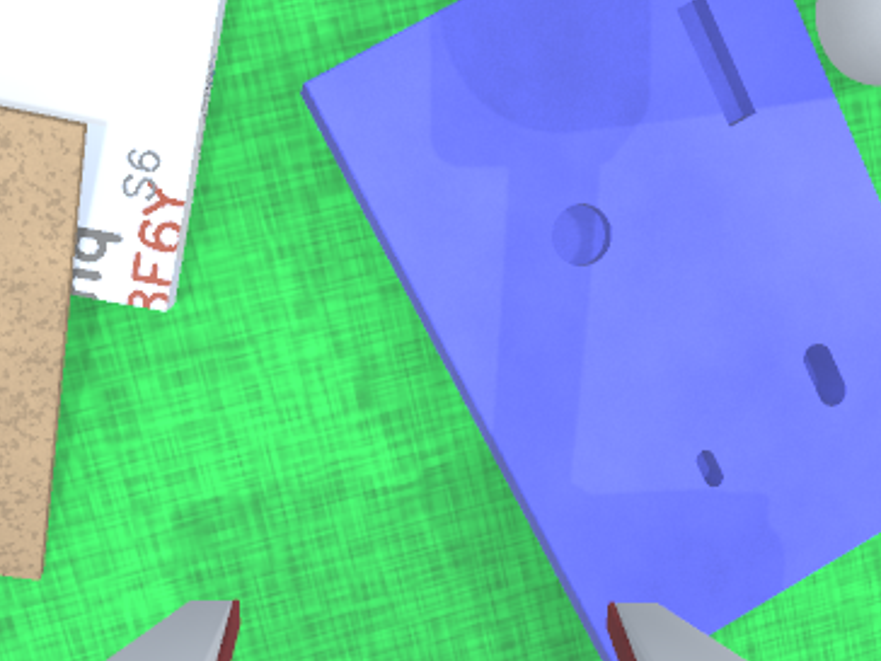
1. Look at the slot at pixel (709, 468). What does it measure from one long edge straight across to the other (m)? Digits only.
0.005
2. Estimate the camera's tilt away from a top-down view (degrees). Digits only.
14
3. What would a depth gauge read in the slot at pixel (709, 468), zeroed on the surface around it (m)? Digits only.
0.007
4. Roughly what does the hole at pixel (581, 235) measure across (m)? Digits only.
0.016
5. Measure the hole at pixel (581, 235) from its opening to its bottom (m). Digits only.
0.004
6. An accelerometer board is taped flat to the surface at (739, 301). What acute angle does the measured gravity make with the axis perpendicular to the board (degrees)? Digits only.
0
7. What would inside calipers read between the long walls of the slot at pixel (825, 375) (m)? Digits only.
0.008
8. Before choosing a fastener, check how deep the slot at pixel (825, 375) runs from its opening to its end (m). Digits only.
0.012
